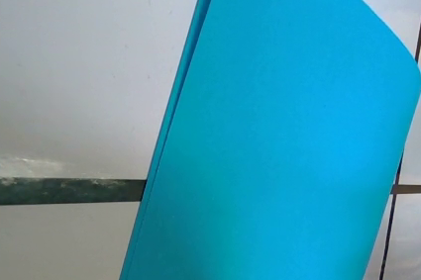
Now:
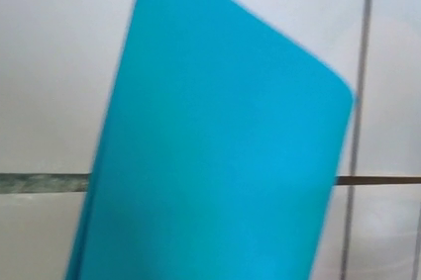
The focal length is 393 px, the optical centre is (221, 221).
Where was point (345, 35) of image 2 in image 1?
[402, 31]
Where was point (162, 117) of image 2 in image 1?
[225, 115]
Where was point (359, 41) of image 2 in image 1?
[413, 39]
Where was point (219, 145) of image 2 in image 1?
[278, 149]
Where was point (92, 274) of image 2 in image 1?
out of view
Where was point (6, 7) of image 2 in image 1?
out of view
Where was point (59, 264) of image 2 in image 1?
out of view
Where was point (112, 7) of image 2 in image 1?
out of view
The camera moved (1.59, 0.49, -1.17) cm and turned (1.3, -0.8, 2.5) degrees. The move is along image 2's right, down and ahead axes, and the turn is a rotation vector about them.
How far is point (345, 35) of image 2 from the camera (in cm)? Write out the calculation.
Match in image 1: (402, 31)
Lens distortion: small
With the camera's turn undone = (402, 31) rotated by (-1.3, 0.8, -2.5) degrees = (398, 33)
Disparity in x = 398 - 345 = 53 px
Pixels from centre = 398 - 221 = 177 px
Depth = (focal length · move right - pixels from centre · move ahead) / disparity = (393 · 1.59 - 177 · (-1.17)) / 53 = (624.87 - (-207.09)) / 53 = 831.96 / 53 = 15.7 cm
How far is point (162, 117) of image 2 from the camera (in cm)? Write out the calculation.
Match in image 1: (225, 115)
Lens distortion: small
With the camera's turn undone = (225, 115) rotated by (-1.3, 0.8, -2.5) degrees = (226, 124)
Disparity in x = 226 - 162 = 64 px
Pixels from centre = 226 - 221 = 5 px
Depth = (focal length · move right - pixels from centre · move ahead) / disparity = (393 · 1.59 - 5 · (-1.17)) / 64 = (624.87 - (-5.85)) / 64 = 630.72 / 64 = 9.9 cm
